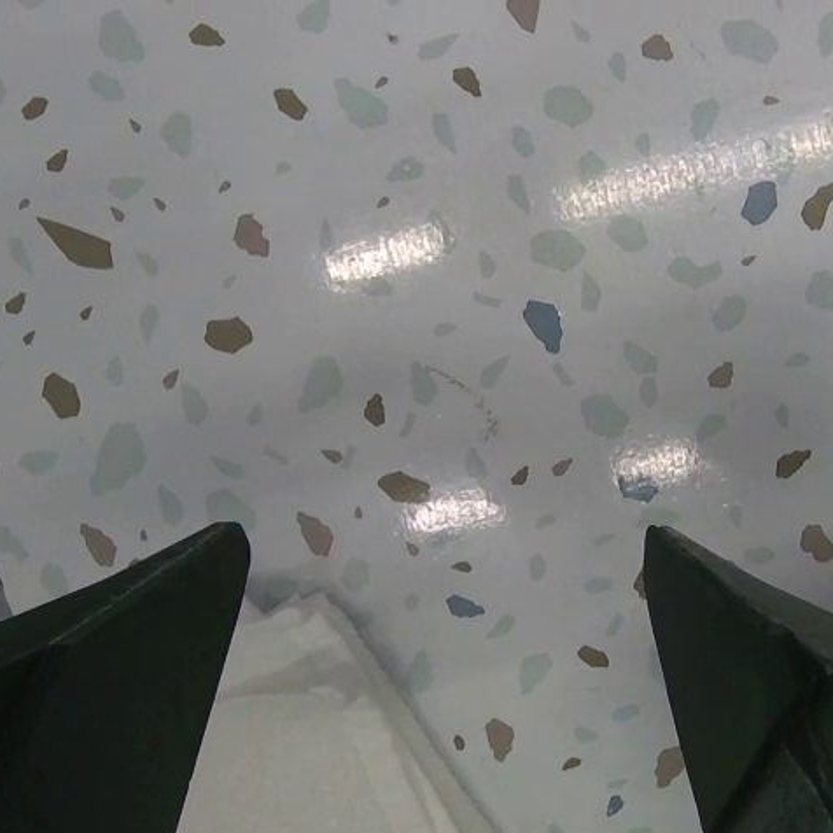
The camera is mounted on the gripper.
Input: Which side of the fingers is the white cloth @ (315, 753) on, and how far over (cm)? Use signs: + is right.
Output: -5.7
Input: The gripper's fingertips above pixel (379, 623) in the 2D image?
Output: yes
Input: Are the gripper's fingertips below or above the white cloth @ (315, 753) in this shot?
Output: above
